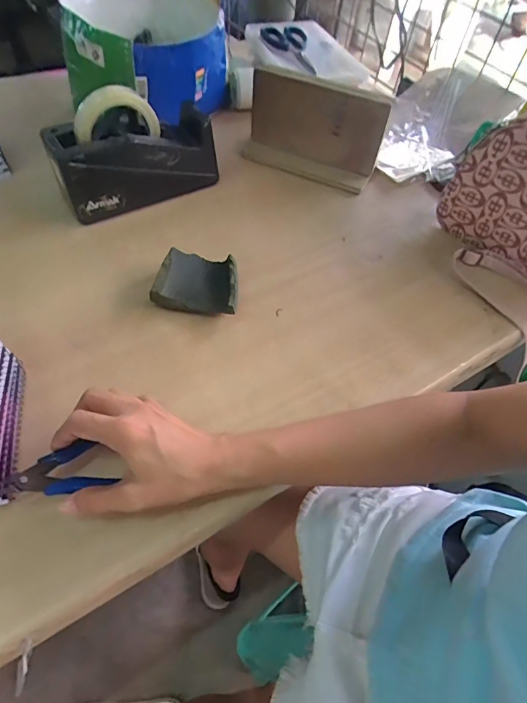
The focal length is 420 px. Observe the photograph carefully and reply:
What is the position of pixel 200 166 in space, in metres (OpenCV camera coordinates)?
(-0.085, -0.252, 0.566)

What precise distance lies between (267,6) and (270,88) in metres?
0.52

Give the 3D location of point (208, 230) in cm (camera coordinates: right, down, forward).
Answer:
(-7.2, -15.8, 54.4)

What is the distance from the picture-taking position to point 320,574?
512mm

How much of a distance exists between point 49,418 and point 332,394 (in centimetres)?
26.6

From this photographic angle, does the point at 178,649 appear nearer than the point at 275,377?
No

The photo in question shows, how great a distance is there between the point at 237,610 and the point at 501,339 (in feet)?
3.22

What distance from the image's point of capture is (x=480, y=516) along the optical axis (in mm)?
397

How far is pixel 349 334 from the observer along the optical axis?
469 millimetres

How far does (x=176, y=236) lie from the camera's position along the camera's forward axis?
0.54 metres

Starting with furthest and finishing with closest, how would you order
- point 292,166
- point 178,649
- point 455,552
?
point 178,649 > point 292,166 > point 455,552

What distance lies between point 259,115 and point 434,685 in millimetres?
701

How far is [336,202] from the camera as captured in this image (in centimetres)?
61.2

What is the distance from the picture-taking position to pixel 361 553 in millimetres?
481

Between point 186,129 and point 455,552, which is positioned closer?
point 455,552

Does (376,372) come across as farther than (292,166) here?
No

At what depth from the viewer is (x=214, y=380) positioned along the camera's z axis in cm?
41.0

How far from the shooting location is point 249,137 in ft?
2.20

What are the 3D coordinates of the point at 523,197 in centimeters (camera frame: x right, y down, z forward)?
(30.9, -18.3, 49.5)

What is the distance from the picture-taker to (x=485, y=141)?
49.9 cm

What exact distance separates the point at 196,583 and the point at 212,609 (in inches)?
2.90

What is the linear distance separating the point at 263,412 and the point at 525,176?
1.352 feet

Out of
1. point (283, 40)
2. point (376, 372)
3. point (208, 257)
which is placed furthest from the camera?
point (283, 40)
